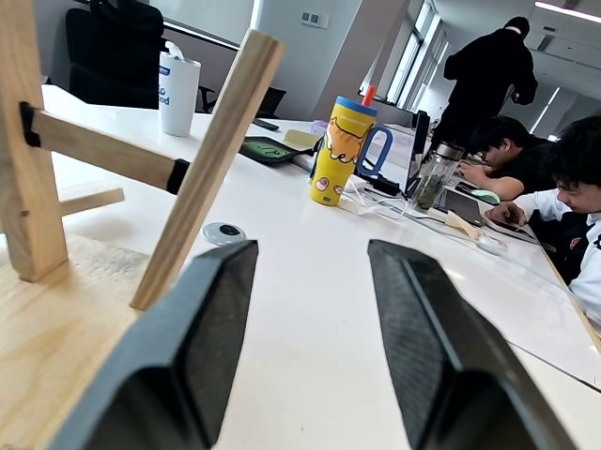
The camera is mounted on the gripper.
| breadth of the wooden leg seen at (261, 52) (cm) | 2.3 |
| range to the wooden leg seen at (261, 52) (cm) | 16.5 |
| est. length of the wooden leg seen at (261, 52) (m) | 0.208 |
